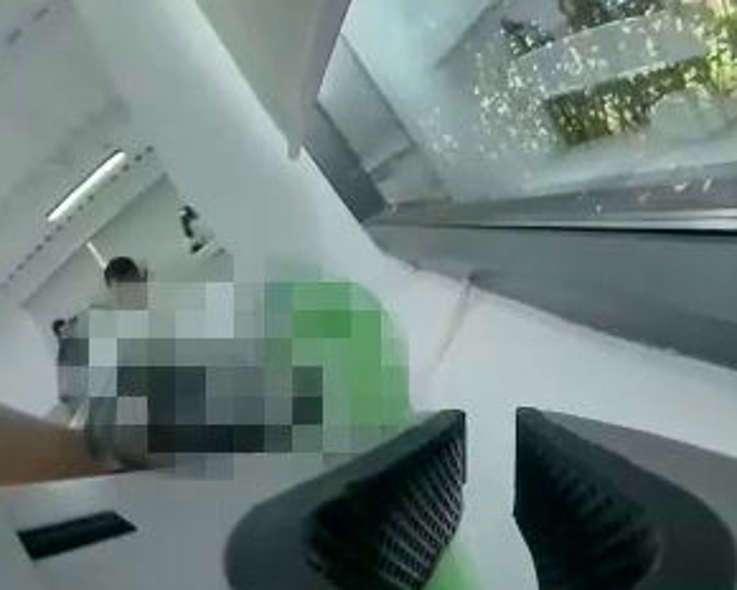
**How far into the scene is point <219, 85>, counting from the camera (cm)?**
around 62.4 cm

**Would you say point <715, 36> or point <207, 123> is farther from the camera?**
point <207, 123>

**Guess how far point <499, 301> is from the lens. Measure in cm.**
around 43.5 cm

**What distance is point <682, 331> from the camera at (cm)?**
around 18.6 cm

